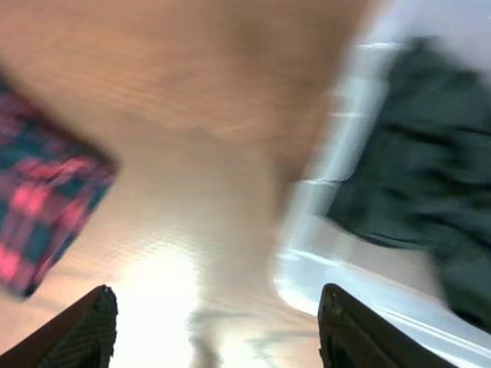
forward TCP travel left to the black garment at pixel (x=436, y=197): 217 mm
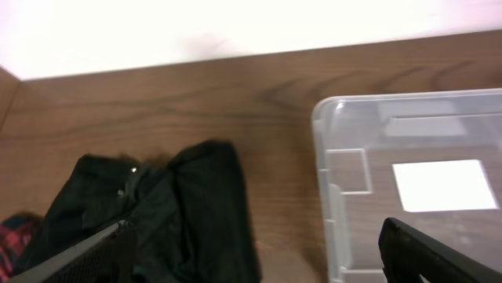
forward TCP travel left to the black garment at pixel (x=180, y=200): 206 mm
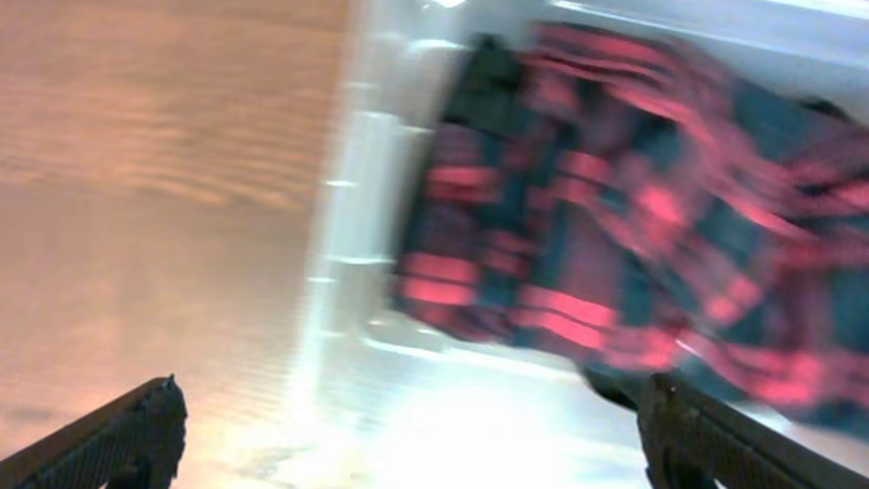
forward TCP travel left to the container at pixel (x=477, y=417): 211 mm
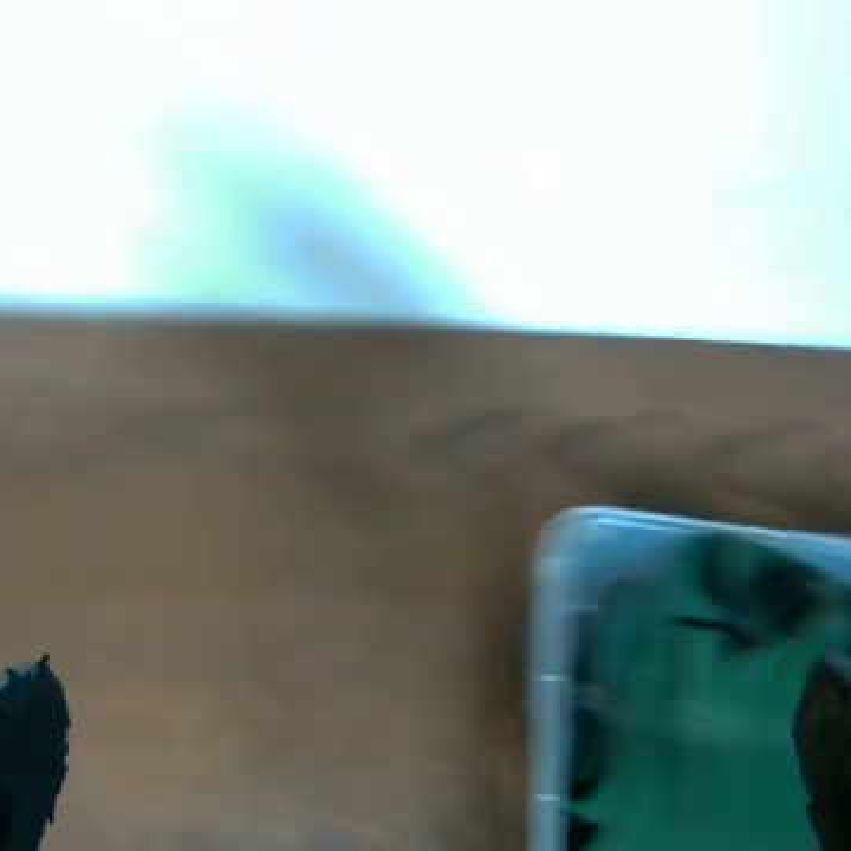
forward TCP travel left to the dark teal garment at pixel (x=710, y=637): 226 mm
